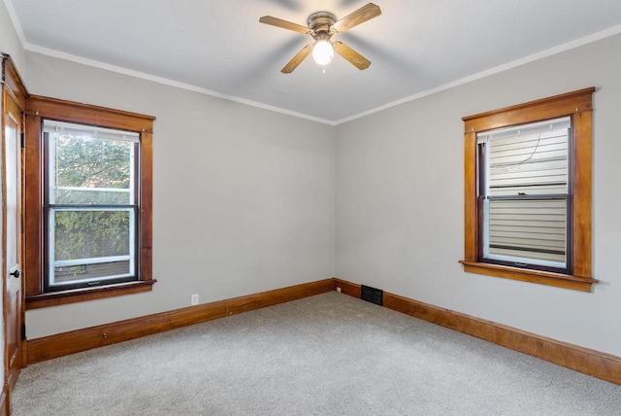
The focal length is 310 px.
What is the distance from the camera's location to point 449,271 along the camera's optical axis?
3.41 m

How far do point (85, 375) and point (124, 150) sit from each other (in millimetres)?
2018

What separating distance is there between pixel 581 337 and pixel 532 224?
1040mm

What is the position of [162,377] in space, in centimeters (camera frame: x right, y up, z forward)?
(-114, -131, 238)

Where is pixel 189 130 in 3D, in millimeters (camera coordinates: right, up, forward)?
(-1352, 863, 3453)

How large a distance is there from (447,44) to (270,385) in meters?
3.06

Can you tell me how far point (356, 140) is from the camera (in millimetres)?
4539

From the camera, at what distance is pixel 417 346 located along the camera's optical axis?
9.61ft

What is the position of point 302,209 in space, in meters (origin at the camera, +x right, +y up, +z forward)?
(-0.12, -0.02, 4.52)

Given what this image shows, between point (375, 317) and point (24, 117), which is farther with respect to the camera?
point (375, 317)

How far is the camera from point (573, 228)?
8.39 ft

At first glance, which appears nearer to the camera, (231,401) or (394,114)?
(231,401)

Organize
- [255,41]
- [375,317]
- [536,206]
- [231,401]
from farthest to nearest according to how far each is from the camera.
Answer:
[375,317]
[536,206]
[255,41]
[231,401]

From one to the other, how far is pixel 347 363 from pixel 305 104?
307 centimetres

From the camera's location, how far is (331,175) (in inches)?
192

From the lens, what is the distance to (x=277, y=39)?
249 cm

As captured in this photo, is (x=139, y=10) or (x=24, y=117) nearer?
(x=139, y=10)

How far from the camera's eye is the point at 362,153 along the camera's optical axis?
4449 millimetres

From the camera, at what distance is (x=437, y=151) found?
3.54 metres

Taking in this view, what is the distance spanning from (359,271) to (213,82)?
121 inches

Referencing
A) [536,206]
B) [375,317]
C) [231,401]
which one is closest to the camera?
[231,401]

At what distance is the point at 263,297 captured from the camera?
159 inches

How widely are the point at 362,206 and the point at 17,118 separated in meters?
3.70
